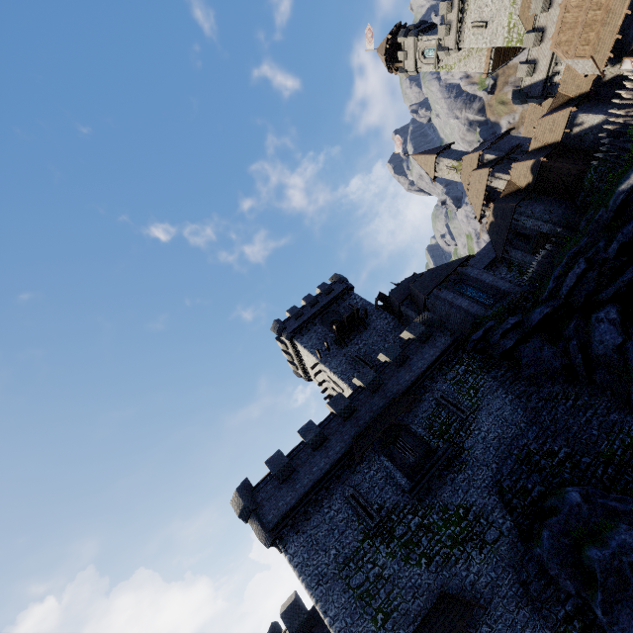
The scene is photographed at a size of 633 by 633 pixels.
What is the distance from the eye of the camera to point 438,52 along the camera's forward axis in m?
50.3

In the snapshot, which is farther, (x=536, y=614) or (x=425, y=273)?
(x=425, y=273)

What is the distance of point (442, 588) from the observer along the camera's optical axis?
16688mm

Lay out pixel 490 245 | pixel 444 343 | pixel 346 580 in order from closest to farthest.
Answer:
pixel 346 580 < pixel 444 343 < pixel 490 245

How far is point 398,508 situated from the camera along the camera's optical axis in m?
19.4

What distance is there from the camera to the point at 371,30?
62.2 metres

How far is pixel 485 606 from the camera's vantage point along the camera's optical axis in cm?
1518

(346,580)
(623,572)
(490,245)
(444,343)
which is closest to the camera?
(623,572)

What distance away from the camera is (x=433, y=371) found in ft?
81.0

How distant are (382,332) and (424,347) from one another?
9317mm

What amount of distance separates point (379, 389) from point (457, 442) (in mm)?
6248

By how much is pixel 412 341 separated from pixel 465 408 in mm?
6495

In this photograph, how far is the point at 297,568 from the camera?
61.2ft

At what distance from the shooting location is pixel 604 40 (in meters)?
23.6

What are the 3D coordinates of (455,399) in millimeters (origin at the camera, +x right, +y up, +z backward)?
(10078, -5989, -22953)

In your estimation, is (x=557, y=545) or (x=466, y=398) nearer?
(x=557, y=545)

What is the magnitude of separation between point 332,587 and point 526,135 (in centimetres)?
6621

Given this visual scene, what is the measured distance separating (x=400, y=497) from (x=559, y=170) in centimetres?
3076

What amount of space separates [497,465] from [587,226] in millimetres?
18430

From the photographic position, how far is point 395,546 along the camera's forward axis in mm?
18250

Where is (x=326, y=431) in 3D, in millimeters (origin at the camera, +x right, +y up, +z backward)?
(755, -8373, -23000)

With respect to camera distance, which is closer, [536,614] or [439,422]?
[536,614]

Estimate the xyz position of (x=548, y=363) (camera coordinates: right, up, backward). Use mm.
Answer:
(16133, -3268, -22016)
